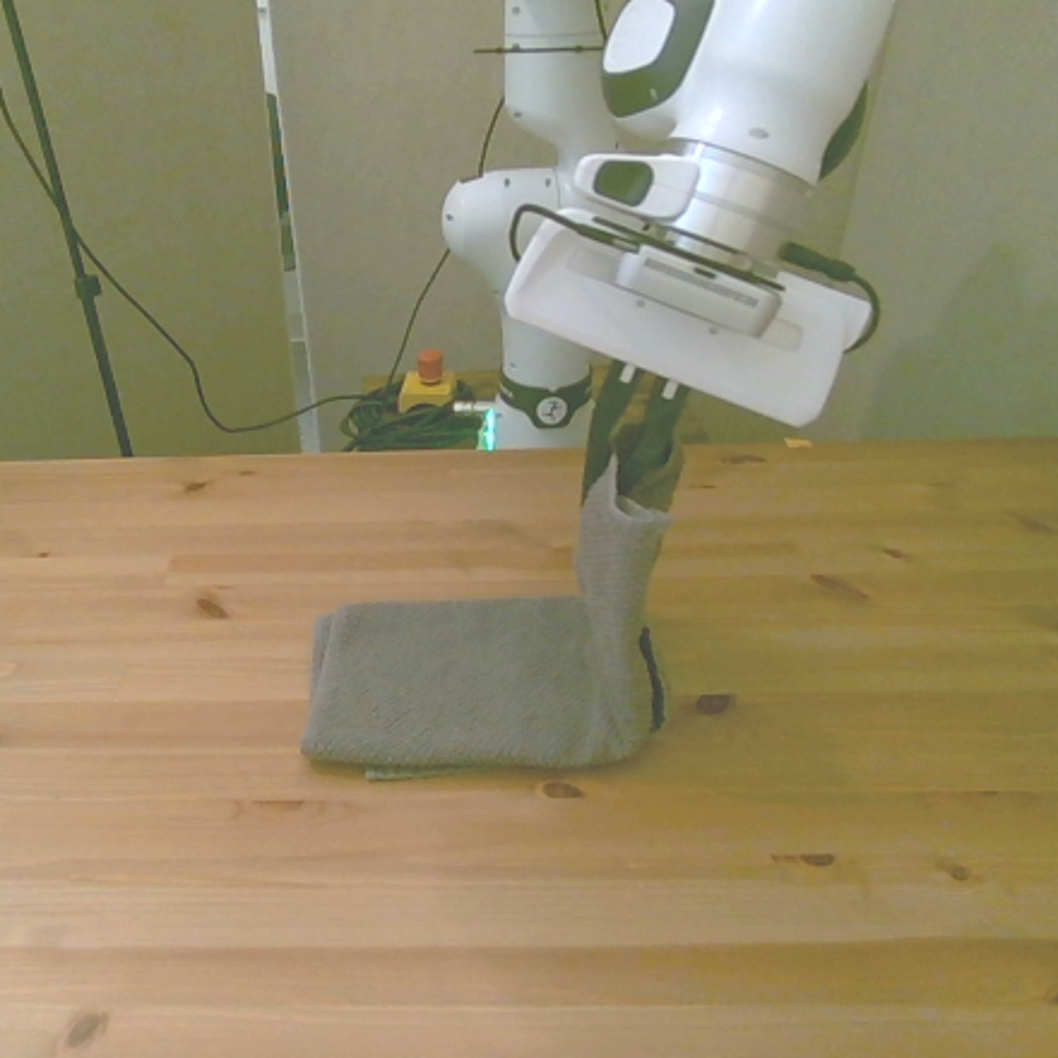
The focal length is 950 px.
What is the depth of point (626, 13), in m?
0.582
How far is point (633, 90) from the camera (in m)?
0.565
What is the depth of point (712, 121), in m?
0.515
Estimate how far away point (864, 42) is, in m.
0.488
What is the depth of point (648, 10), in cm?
55.7
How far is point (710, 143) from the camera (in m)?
0.513
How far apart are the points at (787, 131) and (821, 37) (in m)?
0.045
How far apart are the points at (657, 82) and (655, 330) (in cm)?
14.1
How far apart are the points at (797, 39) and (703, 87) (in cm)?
5.5
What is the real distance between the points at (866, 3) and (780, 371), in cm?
19.1
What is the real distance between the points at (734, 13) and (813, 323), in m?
0.173
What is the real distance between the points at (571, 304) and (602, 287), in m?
0.020
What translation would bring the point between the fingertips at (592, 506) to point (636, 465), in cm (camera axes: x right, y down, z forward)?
2.2, -2.5, -2.4
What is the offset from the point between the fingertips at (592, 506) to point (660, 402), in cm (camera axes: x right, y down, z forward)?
3.4, -6.3, -3.8
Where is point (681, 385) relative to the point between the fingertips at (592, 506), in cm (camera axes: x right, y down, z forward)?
4.6, -7.3, -4.4
